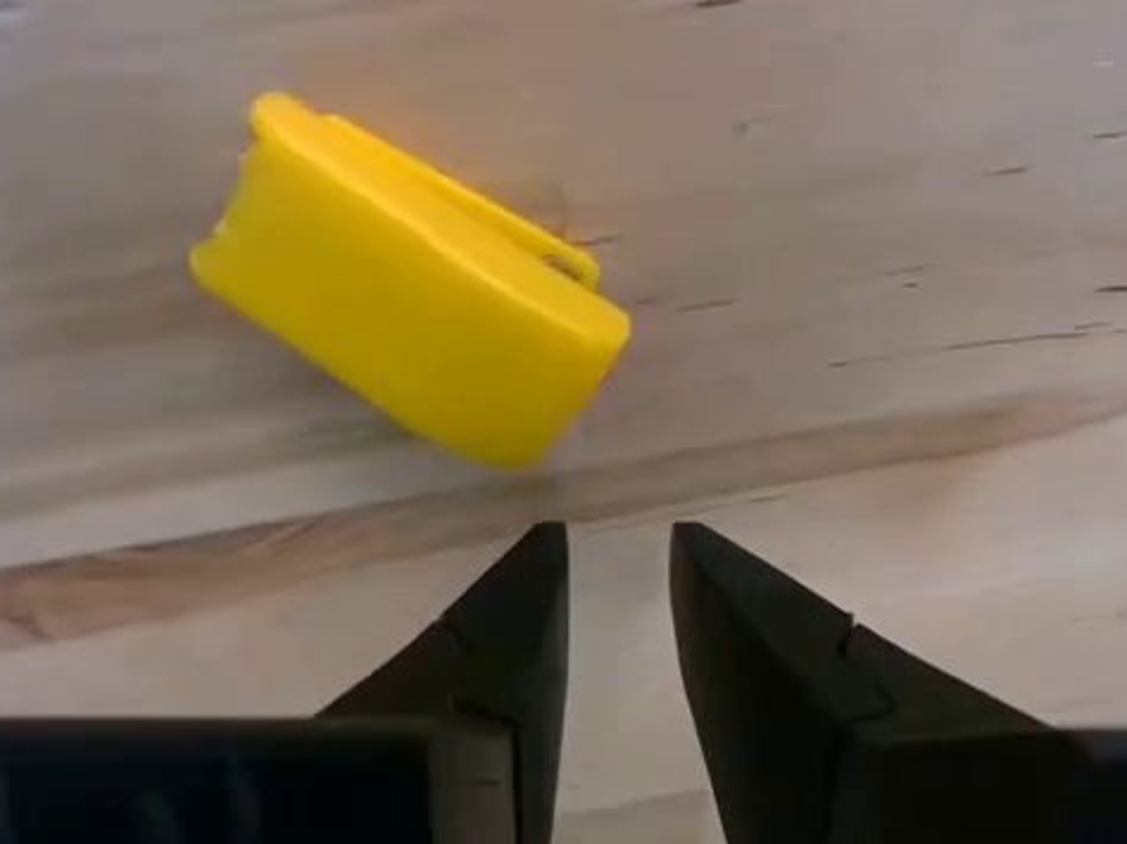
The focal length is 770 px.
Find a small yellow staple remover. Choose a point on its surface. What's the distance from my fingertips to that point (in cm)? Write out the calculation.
Where the fingertips would meet: at (618, 559), depth ~ 11.0 cm
Small yellow staple remover: at (414, 291), depth ~ 6.7 cm
Ahead = object depth - fingertip depth = 6.7 - 11.0 = -4.3 cm
Right of the fingertips ~ -2.2 cm
Down from the fingertips ~ -3.1 cm
Total distance = sqrt(ahead**2 + right**2 + down**2) = sqrt((-4.3)**2 + (-2.2)**2 + (-3.1)**2) = 5.7 cm
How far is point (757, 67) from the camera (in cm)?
7.8
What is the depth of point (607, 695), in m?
0.14
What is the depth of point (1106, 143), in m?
0.09
